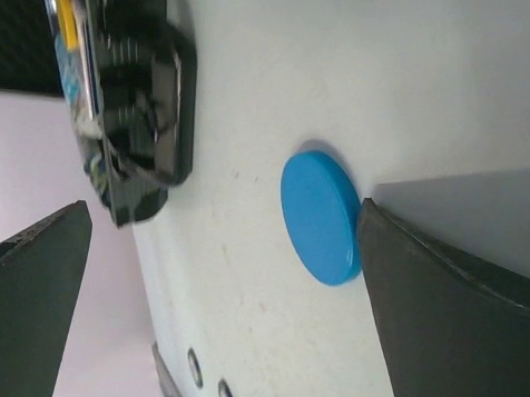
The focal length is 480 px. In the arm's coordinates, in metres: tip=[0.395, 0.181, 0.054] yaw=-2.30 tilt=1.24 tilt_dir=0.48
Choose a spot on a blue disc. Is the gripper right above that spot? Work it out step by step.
Blue disc: pixel (316, 191)
Going straight down, the gripper lands at: (327, 190)
Gap right in the image ≈ -0.006 m
Gap up in the image ≈ -0.004 m
Image right, in the arm's axes = (cos(yaw), sin(yaw)) = (cos(-2.30), sin(-2.30)) = (-0.666, -0.746)
Image up, in the arm's axes = (-sin(yaw), cos(yaw)) = (0.746, -0.666)
Move = gap right × image right + gap up × image up = -0.006 × (-0.666, -0.746) + (-0.004) × (0.746, -0.666) = (0.001, 0.007) m
New position = tip + move = (0.395, 0.181) + (0.001, 0.007) = (0.396, 0.188) m
Distance to move = √(0.001² + 0.007²) = 0.007 m
Lined up (within 0.02 m)? 0.007 < 0.02, so yes
